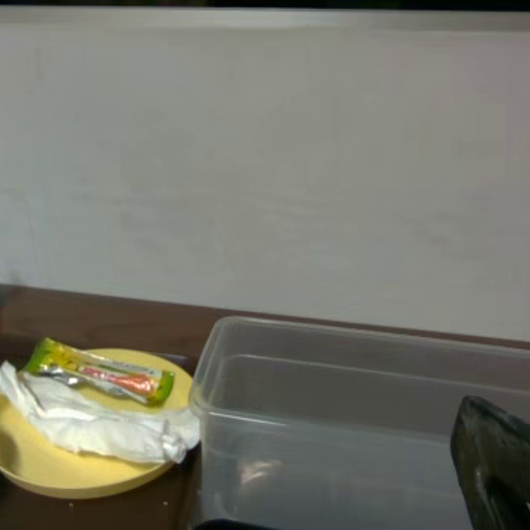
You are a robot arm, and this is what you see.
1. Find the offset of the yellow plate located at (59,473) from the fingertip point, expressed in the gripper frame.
Left 11.5 cm, then down 22.3 cm, then forward 18.8 cm.
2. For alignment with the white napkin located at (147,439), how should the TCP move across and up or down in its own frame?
Left 4.6 cm, then down 18.6 cm.
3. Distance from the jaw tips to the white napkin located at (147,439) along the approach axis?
18.7 cm.
